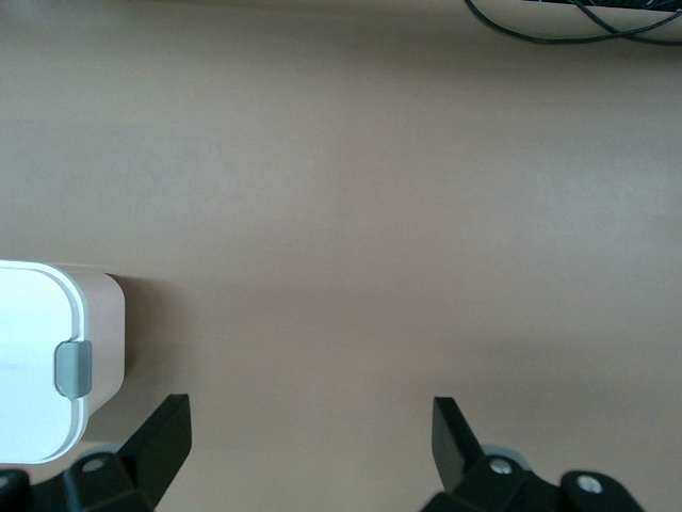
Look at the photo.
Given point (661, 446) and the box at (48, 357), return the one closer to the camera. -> box at (48, 357)
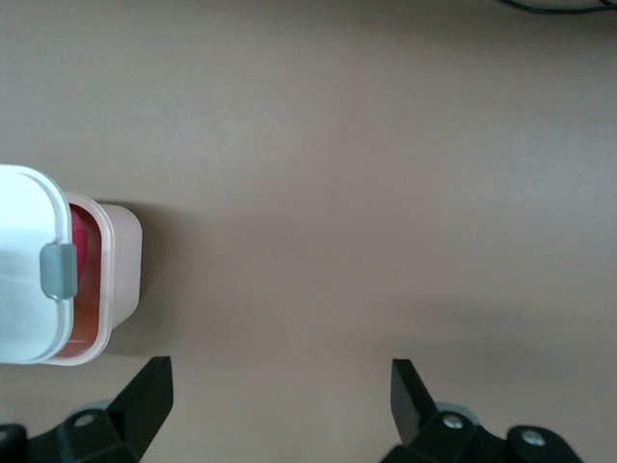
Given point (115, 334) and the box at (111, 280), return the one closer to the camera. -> box at (111, 280)
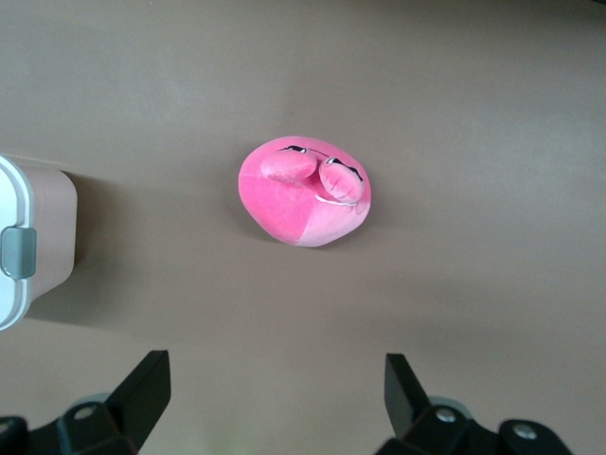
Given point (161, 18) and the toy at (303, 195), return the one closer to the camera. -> toy at (303, 195)
